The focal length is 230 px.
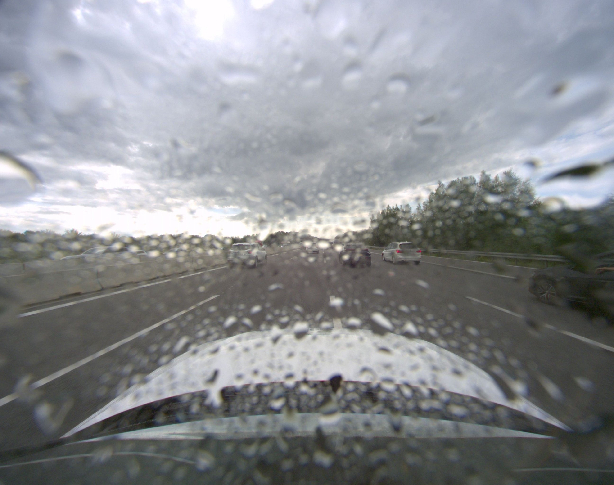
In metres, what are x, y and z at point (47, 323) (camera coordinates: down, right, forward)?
(1.67, -5.41, 4.71)

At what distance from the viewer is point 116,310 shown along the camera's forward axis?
5.62 m

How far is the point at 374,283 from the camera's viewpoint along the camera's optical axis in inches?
346

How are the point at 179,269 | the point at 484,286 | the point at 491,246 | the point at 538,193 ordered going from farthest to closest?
the point at 538,193, the point at 491,246, the point at 179,269, the point at 484,286

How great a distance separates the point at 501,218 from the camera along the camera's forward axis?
23.7m

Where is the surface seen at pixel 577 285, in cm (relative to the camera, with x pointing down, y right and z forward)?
(95, 578, 498)

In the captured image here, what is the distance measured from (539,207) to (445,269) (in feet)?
56.3

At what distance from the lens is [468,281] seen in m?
8.81

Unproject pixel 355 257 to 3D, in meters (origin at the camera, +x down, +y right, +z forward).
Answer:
(0.92, 2.55, 13.10)

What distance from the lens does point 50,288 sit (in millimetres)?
6829

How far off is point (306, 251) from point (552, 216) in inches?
1001

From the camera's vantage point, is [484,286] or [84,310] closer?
[84,310]

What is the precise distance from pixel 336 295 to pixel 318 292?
645mm

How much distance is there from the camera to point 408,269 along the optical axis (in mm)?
14652

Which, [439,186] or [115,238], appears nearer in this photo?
[439,186]

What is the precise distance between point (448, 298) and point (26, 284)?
11.6m

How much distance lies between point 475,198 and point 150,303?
2995 centimetres

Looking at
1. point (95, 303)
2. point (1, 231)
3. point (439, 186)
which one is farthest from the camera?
point (1, 231)

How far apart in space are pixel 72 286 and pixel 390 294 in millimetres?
10096

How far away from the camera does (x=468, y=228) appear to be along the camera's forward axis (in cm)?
2727

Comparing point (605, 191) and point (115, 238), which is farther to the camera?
point (115, 238)

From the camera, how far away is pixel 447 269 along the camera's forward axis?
13.0 m

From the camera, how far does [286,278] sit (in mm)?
10255
